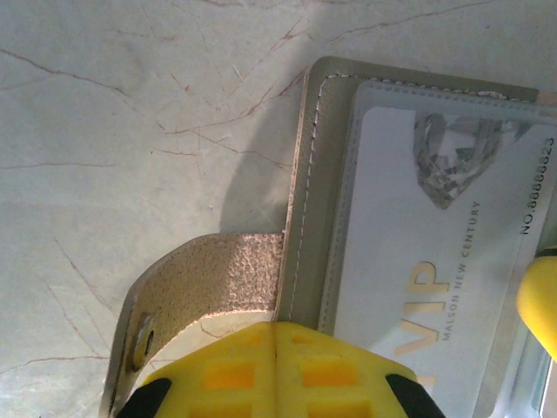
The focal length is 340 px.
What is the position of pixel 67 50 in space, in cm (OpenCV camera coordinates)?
(-4.3, -3.4, 7.1)

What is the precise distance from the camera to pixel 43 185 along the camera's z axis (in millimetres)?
77

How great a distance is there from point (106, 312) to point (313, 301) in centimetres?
5.2

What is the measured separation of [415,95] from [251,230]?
49mm

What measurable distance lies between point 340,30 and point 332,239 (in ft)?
0.159

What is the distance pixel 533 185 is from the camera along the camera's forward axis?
8.2 centimetres

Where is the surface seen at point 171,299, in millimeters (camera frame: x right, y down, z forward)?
(-23, 20, 76)

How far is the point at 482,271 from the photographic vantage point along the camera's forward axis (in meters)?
0.086

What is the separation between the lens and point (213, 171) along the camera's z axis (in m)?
0.081

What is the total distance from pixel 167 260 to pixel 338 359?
4.2 centimetres

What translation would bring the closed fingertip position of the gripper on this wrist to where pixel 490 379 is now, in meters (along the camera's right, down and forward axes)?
(0.061, 0.013, 0.003)

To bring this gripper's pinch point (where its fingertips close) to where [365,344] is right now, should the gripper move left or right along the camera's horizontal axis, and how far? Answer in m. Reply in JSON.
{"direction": "right", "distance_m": 0.023}

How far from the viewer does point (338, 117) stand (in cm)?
7.5

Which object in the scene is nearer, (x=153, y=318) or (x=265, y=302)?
(x=153, y=318)

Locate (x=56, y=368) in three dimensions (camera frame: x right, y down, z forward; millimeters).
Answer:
(-56, 41, 88)

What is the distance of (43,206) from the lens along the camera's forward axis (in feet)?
0.255

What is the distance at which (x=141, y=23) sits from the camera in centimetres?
7.2

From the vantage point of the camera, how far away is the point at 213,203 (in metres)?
0.083

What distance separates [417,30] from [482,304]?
7.1 cm

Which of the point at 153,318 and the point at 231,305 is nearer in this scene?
the point at 153,318

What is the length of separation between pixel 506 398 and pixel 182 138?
0.381 feet

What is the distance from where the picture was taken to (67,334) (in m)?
0.086

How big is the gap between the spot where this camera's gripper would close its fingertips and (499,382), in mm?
66
